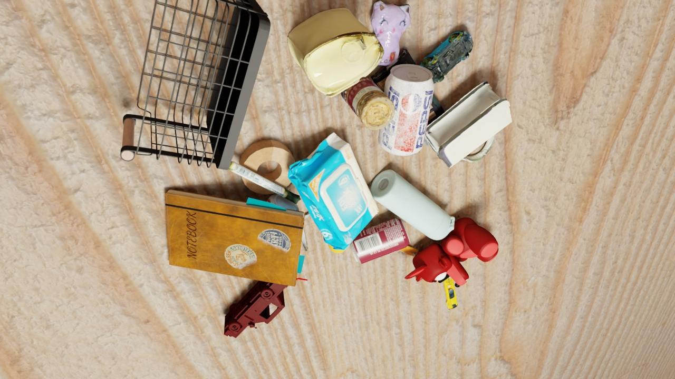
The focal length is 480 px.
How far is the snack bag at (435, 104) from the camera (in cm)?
83.8
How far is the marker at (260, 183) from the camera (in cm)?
81.3
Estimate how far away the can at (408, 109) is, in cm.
79.7
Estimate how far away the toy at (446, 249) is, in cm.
104.8
